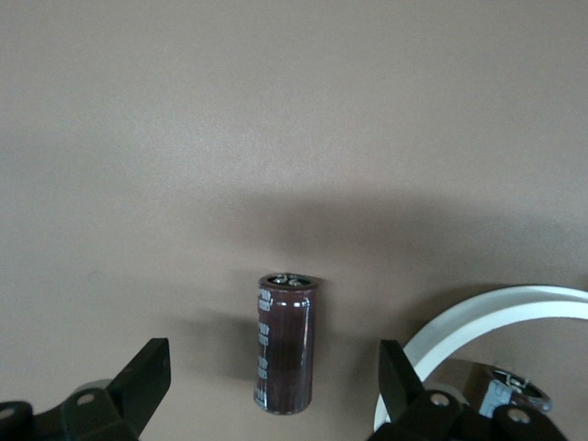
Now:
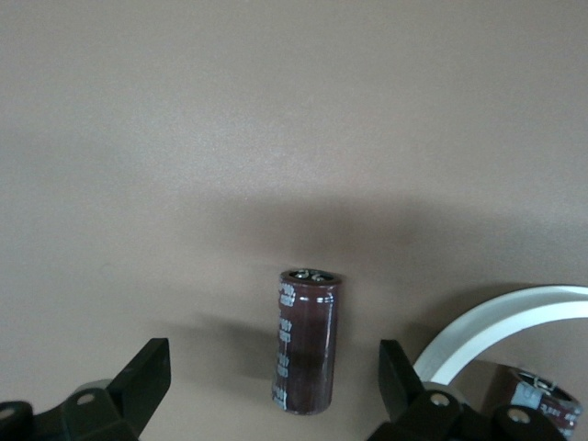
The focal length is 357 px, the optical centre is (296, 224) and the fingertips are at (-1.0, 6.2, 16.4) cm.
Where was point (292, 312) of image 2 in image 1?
[270, 317]
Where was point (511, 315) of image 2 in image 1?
[485, 315]
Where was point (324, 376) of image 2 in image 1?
[303, 378]
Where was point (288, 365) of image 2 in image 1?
[267, 367]
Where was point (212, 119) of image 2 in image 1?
[205, 117]
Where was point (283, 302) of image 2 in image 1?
[261, 307]
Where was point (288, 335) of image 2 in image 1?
[266, 338]
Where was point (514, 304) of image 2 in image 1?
[487, 304]
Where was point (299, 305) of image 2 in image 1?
[277, 310]
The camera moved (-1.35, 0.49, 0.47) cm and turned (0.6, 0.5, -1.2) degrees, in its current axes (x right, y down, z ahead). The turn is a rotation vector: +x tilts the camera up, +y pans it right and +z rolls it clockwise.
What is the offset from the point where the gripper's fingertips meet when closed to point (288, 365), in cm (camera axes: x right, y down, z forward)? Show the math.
Match in image 1: (267, 367)
Lens distortion: small
Without the rotation = (267, 367) rotated by (-0.6, -0.5, 1.2) degrees = (261, 371)
Shift in x = 261 - 288 = -27 px
Pixels from centre = 261 - 296 = -35 px
Depth = (focal length * move right - pixels from centre * move ahead) / shift = (357 * (-1.35) - (-35) * 0.47) / (-27) = (-481.95 - (-16.45)) / (-27) = -465.5 / (-27) = 17.2 cm
Right of the camera = (x - centre x) * depth / focal length = (288 - 296) * 17.2 / 357 = -0.4 cm
Down from the camera = (y - centre y) * depth / focal length = (365 - 224) * 17.2 / 357 = 6.8 cm
Offset = (right, down, depth) - fingertips = (-0.4, 6.8, 17.2) - (-1.0, 6.2, 16.4) = (0.6, 0.6, 0.8) cm
Between the fingers? maybe
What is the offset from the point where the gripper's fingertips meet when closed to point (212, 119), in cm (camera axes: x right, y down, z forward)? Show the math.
Match in image 1: (205, 117)
Lens distortion: small
Without the rotation = (205, 117) rotated by (-0.6, -0.5, 1.2) degrees = (204, 119)
Shift in x = 204 - 212 = -8 px, too small to triangulate
Depth by eye ≈ 18.4 cm
Right of the camera = (x - centre x) * depth / focal length = (212 - 296) * 18.4 / 357 = -4.3 cm
Down from the camera = (y - centre y) * depth / focal length = (119 - 224) * 18.4 / 357 = -5.4 cm
Offset = (right, down, depth) - fingertips = (-4.3, -5.4, 18.4) - (-1.0, 6.2, 16.4) = (-3.3, -11.6, 2.0) cm
Between the fingers? no
